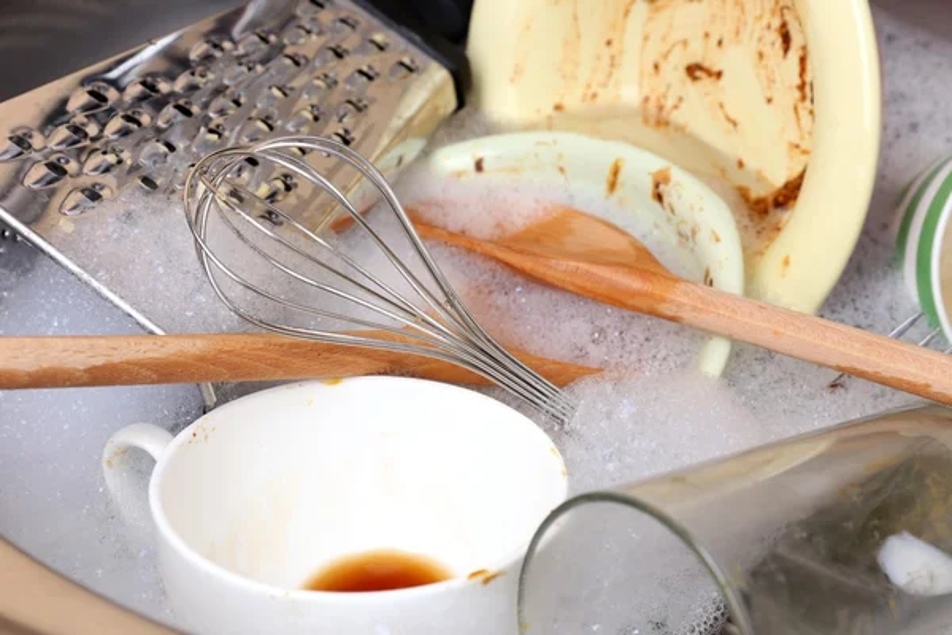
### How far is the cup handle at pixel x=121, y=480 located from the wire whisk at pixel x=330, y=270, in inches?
Somewhere around 2.8 inches.

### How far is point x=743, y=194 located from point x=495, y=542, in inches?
Somewhere around 5.8 inches.

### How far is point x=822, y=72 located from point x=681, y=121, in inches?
Somewhere around 2.8 inches.

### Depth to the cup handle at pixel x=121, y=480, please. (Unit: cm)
I'd estimate 34.8 centimeters.

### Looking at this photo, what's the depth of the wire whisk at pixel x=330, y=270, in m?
Roughly 0.371 meters.

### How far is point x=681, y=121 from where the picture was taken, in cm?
Its depth is about 47.0 centimeters.

